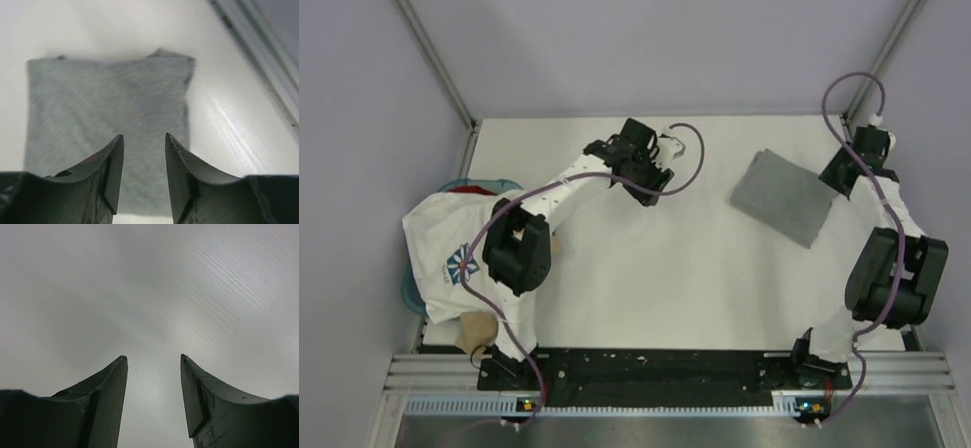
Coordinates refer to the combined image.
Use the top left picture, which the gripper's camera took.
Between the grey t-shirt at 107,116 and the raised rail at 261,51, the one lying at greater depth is the grey t-shirt.
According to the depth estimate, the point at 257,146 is 24 centimeters from the camera.
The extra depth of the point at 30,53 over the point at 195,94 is 4 centimeters.
